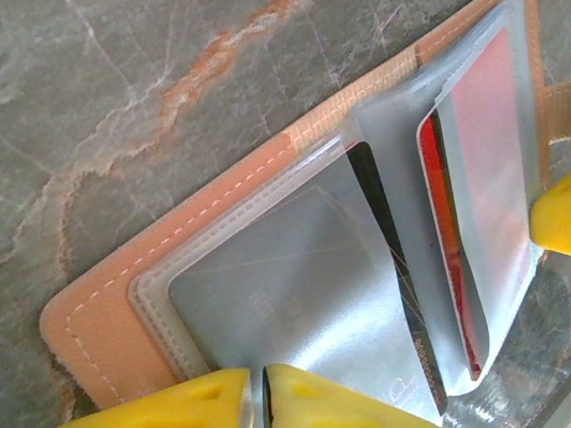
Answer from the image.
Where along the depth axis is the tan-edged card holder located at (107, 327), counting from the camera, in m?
0.081 m.
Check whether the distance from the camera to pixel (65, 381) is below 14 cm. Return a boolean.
True
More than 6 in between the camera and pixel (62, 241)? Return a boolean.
False
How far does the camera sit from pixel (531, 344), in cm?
21.1 cm.
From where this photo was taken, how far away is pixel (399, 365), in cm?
12.3 cm.
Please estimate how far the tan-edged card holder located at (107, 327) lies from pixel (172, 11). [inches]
2.2 in.
